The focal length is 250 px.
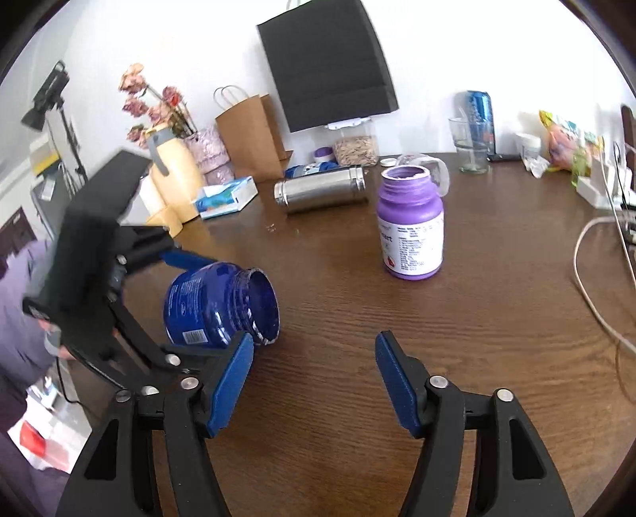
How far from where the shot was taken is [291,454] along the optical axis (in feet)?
0.436

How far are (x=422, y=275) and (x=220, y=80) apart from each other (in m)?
0.807

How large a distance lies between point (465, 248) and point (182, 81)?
973mm

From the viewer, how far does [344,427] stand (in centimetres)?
14.0

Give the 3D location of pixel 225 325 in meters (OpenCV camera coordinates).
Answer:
(-0.062, 0.038, 0.159)

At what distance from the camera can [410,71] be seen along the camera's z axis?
408mm

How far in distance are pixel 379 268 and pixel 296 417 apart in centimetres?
17.0

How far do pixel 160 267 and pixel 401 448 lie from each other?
1.722ft

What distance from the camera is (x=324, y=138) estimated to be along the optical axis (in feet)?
2.037

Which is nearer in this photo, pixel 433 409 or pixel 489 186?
pixel 433 409

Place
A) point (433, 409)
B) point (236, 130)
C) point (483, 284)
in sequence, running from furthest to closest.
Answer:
point (236, 130) → point (483, 284) → point (433, 409)

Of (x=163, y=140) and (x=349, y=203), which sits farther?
(x=163, y=140)

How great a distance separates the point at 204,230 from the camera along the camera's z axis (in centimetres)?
52.3

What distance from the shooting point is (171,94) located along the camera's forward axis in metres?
0.468

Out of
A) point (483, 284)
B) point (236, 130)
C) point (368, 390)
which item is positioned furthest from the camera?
point (236, 130)

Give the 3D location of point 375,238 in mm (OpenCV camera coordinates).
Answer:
(77, -40, 302)

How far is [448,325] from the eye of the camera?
0.176 metres

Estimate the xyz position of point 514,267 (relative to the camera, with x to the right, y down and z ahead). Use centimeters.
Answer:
(20.7, -0.2, 19.1)

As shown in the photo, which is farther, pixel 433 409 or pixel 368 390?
pixel 368 390

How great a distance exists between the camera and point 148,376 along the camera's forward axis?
10.7 centimetres

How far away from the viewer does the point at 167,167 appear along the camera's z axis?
53.4cm

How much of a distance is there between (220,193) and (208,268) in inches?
15.46

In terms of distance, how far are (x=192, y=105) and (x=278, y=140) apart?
1.287 ft
